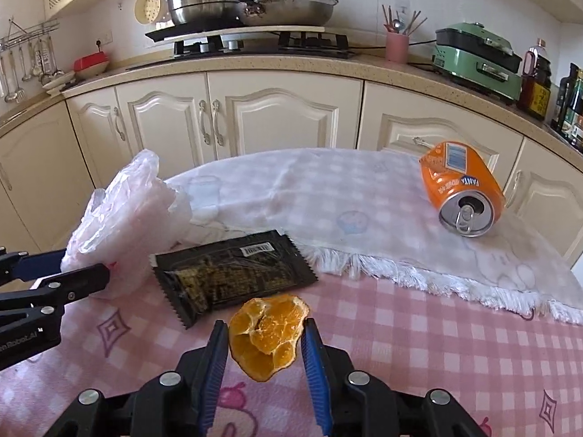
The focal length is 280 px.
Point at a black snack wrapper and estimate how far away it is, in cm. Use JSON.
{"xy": [233, 273], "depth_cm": 17.0}
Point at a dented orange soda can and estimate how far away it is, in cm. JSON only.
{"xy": [461, 188], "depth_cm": 17.2}
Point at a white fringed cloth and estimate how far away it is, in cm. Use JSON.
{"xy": [352, 206], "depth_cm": 23.0}
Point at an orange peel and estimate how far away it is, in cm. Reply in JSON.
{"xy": [266, 340], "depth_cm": 11.8}
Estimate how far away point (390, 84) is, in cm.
45.9
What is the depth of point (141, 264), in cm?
17.4
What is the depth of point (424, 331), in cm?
14.7
